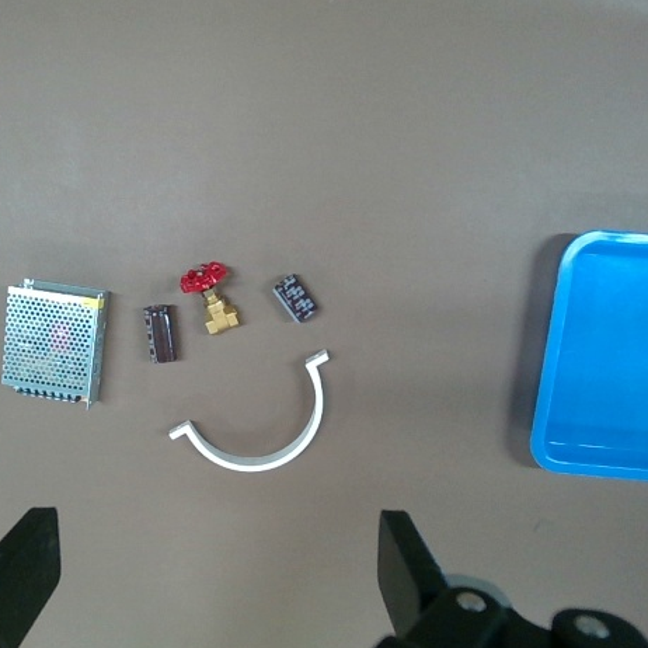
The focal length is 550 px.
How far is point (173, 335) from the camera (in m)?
0.62
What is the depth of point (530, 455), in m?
0.62
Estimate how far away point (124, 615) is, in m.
0.68
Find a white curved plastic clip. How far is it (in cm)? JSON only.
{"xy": [250, 464], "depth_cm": 62.1}
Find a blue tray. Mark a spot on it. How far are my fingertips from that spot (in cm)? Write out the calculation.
Where the fingertips would meet: at (218, 539), depth ≈ 16.4 cm
Blue tray: at (617, 392), depth ≈ 60.6 cm
Ahead = object depth − fingertip depth = 60.6 − 16.4 = 44.2 cm
Right of the fingertips ≈ 42.1 cm
Down from the fingertips ≈ 0.3 cm
Straight-line distance = √(ahead² + right² + down²) = √(44.2² + 42.1² + 0.3²) = 61.0 cm
